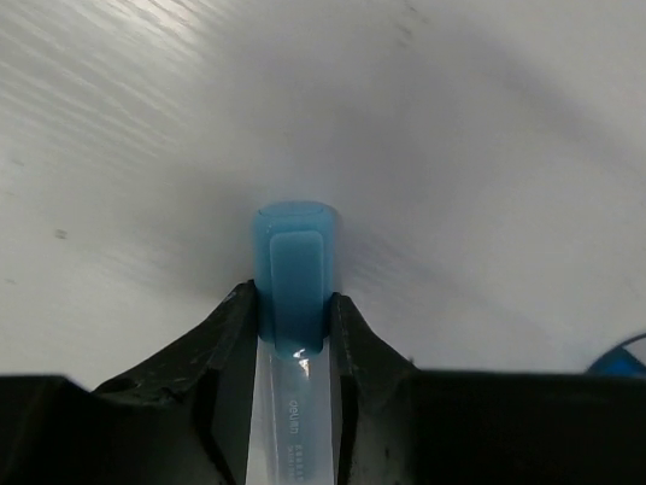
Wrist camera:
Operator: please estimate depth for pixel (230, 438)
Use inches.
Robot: approximately 3.8 in
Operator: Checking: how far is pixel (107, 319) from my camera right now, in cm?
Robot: approximately 15.0 cm
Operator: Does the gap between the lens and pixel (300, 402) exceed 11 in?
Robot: nope
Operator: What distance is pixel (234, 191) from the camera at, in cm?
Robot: approximately 14.1 cm
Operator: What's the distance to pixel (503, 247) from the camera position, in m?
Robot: approximately 0.160 m
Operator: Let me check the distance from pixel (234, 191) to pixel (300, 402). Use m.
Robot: approximately 0.074 m
